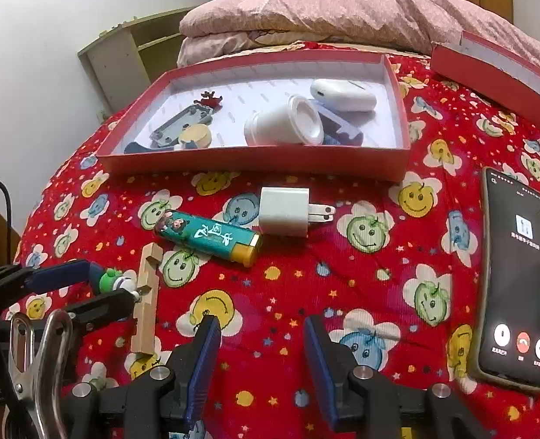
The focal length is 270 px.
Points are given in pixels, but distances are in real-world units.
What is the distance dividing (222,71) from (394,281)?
0.310 m

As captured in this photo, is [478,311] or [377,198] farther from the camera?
[377,198]

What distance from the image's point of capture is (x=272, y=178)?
0.650ft

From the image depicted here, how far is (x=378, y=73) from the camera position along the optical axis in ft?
0.834

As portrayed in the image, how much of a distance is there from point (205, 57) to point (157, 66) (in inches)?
32.42

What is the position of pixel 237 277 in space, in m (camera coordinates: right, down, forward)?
(-0.020, 0.035, 0.159)

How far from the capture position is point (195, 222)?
0.578ft

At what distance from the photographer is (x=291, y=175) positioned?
197 mm

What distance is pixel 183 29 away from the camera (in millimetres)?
711

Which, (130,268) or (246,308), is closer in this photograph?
(246,308)

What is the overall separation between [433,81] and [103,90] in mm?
1627

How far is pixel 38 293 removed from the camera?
13.8cm

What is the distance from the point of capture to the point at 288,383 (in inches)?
4.71

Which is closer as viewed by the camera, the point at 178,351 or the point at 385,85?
the point at 178,351

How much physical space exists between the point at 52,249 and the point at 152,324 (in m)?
0.179

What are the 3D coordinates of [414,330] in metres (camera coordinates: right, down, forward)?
(0.078, 0.057, 0.119)

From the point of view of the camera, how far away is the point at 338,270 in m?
0.150
